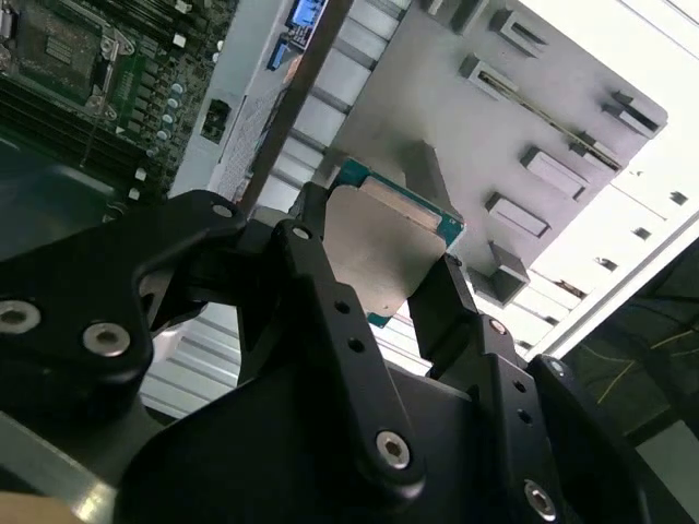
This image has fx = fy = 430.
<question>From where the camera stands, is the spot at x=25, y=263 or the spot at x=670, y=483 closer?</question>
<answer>The spot at x=25, y=263 is closer to the camera.</answer>
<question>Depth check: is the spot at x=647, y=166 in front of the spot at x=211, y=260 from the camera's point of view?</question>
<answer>No</answer>
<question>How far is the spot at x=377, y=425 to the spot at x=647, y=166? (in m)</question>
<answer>They're about 0.403 m apart.</answer>
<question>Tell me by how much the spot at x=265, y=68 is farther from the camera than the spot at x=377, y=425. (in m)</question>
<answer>About 0.136 m further away.</answer>
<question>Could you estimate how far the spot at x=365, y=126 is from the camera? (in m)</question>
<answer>The spot at x=365, y=126 sits about 0.355 m away.</answer>
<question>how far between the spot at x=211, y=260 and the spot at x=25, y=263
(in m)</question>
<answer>It comes to 0.039 m.</answer>
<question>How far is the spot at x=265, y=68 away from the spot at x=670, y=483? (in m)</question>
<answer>About 2.044 m apart.</answer>
